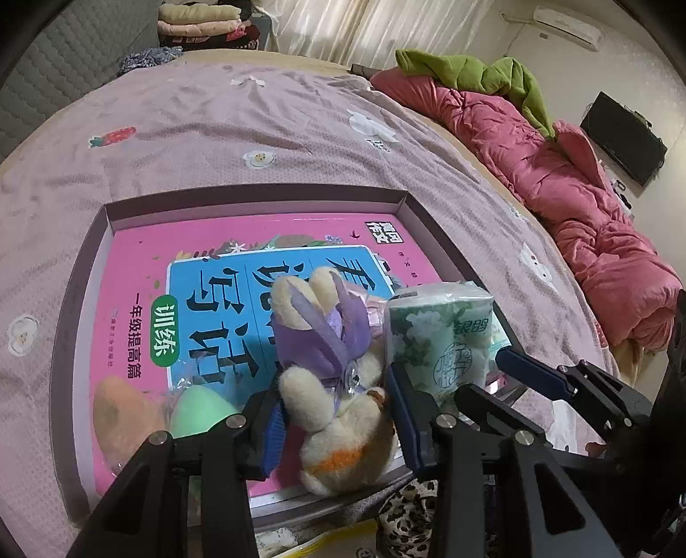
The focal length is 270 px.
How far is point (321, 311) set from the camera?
103 millimetres

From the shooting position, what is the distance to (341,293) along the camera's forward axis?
0.111m

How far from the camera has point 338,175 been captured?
0.298 metres

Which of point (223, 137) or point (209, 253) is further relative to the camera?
point (223, 137)

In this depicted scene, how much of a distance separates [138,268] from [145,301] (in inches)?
1.26

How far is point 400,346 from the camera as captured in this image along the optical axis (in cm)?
11.6

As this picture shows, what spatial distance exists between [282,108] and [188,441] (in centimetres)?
47.9

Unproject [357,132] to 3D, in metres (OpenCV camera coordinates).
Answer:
(0.023, -0.244, 0.401)

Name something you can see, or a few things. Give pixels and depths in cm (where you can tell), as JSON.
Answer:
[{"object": "pink quilt", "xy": [587, 204]}, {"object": "bed", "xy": [259, 125], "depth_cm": 33.0}, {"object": "plush rabbit", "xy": [343, 414], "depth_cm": 9.5}, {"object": "shallow box", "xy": [79, 309]}, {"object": "green garment", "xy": [478, 73]}]

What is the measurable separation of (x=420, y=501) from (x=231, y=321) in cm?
14.8

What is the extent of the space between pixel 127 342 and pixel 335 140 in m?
0.350

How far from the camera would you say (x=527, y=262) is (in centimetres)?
34.2

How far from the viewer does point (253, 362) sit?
142 millimetres

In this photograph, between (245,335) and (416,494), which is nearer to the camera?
(416,494)

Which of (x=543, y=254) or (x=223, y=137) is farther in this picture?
(x=543, y=254)

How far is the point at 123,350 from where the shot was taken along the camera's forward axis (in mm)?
118

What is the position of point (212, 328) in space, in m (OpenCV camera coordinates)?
(-0.079, 0.029, 0.148)

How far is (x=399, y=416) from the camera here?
86 mm
